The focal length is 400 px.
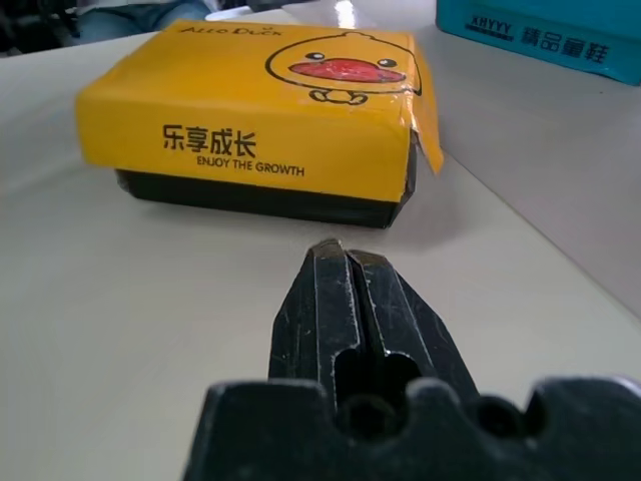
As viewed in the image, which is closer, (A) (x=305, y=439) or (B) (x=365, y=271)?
(A) (x=305, y=439)

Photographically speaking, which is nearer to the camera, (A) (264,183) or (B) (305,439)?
(B) (305,439)

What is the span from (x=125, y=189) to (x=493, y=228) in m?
0.202

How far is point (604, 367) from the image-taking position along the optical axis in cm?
15.5

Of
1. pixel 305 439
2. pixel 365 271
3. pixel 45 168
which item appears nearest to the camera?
pixel 305 439

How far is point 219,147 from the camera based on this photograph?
0.619 feet

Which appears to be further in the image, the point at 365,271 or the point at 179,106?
the point at 179,106

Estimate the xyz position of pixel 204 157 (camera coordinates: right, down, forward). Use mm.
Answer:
(-54, -40, 192)

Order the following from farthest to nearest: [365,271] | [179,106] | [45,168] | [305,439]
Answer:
[45,168] > [179,106] > [365,271] > [305,439]

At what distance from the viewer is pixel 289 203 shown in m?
0.206

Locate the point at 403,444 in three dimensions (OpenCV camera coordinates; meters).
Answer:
(0.012, 0.027, 0.052)

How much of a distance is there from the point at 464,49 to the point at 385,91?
0.288m

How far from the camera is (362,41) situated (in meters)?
0.250

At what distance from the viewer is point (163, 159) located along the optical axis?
0.643 ft

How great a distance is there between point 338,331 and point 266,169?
13.7 cm

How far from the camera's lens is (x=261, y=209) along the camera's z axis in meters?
0.212

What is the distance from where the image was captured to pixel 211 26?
26.9 centimetres

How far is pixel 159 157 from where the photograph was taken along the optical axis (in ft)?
0.643

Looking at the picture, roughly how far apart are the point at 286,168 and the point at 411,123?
6.1 centimetres

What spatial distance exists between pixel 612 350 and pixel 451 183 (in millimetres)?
118

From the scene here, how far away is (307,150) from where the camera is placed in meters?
0.182

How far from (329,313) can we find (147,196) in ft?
0.597

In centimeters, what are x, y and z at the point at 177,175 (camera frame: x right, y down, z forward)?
(-7.1, -3.3, 20.4)
